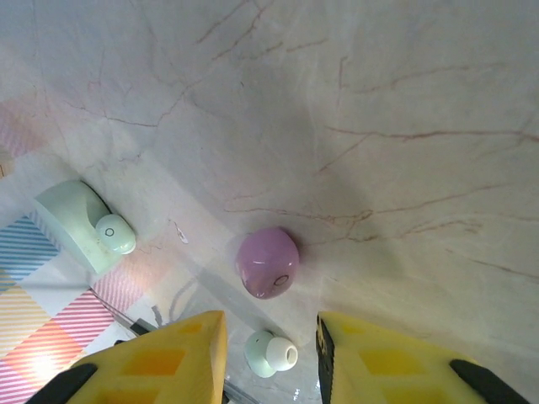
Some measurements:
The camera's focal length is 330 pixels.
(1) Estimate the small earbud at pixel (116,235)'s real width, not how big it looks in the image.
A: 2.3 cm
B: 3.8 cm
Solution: A
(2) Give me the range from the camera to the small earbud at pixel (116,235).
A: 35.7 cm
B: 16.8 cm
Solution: B
